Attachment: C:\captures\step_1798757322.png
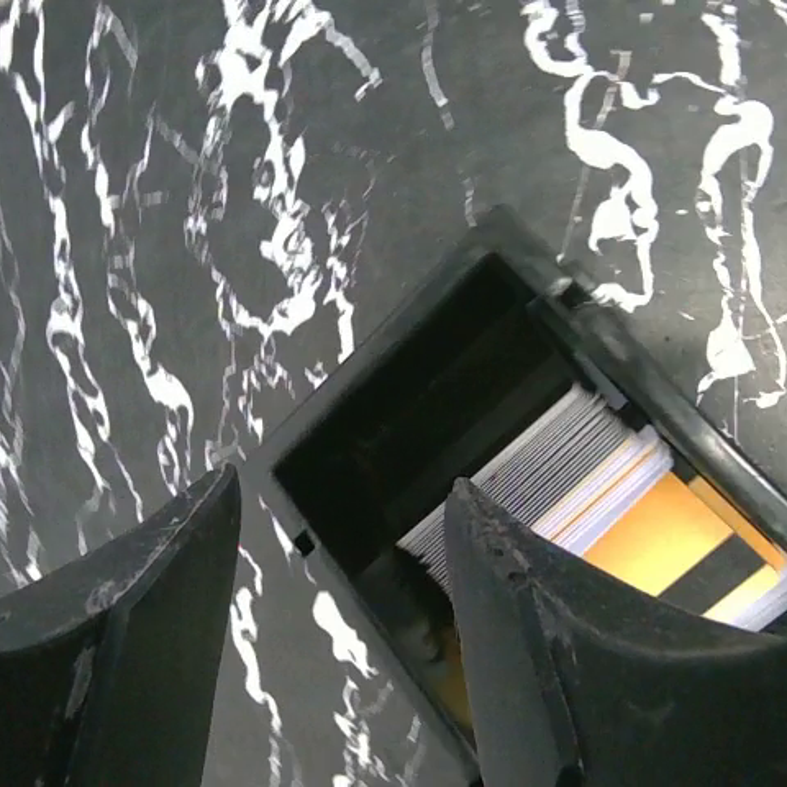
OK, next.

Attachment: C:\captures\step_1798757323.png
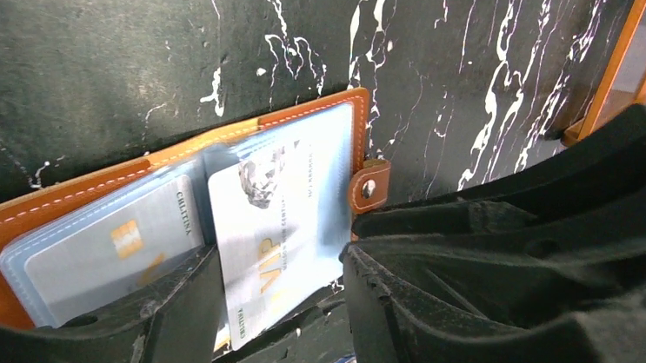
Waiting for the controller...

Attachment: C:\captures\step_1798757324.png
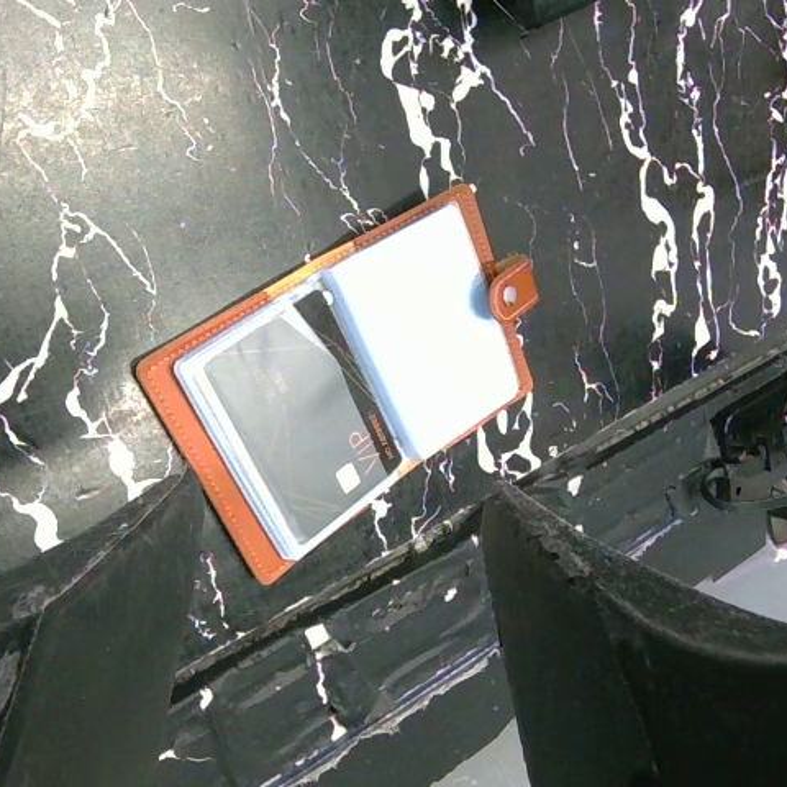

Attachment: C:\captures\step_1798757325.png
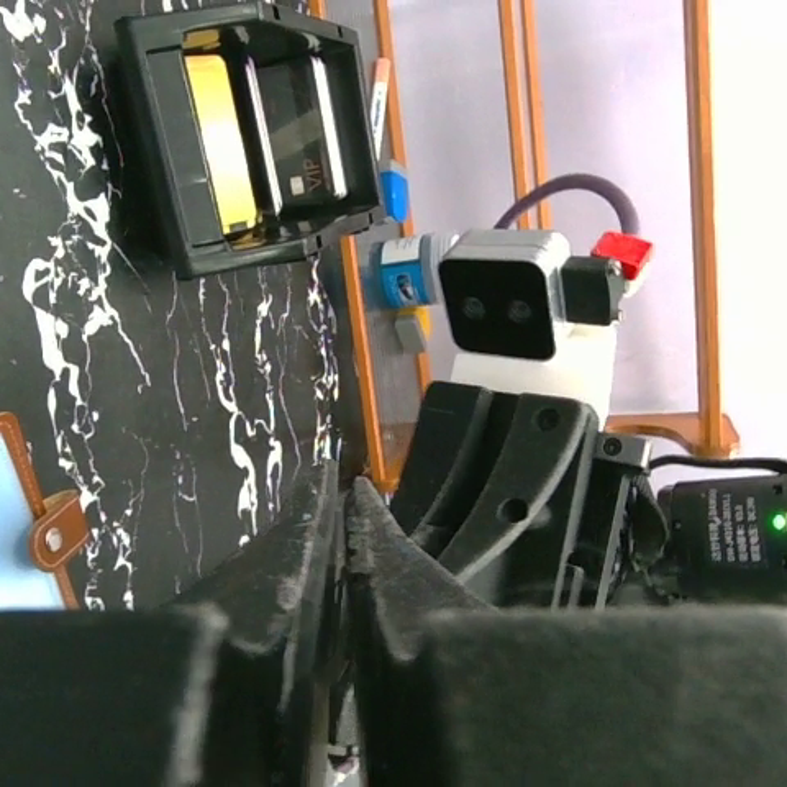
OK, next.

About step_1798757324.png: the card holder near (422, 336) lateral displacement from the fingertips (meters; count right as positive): +0.033
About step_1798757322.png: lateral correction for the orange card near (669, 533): right
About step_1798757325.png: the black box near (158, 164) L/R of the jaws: left
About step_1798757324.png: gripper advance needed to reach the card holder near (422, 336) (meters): 0.129
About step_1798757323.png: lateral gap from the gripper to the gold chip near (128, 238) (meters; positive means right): -0.047
